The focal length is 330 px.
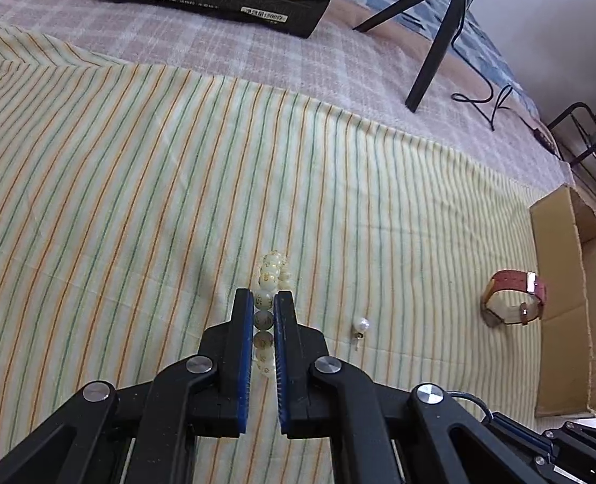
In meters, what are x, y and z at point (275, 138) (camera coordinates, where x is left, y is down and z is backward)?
(0.014, -0.070, -0.217)

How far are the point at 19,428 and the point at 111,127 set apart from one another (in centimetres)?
18.0

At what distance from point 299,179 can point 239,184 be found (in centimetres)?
4.1

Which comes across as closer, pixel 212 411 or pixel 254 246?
pixel 212 411

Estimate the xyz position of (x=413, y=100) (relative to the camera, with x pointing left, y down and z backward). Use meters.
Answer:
(-0.128, -0.149, -0.320)

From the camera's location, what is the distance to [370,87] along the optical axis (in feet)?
1.00

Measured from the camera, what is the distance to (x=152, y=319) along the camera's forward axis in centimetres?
14.5

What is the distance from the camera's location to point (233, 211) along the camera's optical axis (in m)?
0.18

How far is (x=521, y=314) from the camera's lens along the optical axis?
233mm

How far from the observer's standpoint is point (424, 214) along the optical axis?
0.25m

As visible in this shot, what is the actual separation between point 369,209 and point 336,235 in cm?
3.8

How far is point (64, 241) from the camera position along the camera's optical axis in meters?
0.14

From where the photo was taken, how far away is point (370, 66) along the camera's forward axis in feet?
1.04

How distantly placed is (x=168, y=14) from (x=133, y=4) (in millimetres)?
39

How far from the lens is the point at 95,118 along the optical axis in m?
0.17

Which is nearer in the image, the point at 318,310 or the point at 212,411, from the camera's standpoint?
the point at 212,411

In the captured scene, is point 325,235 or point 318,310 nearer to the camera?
point 318,310
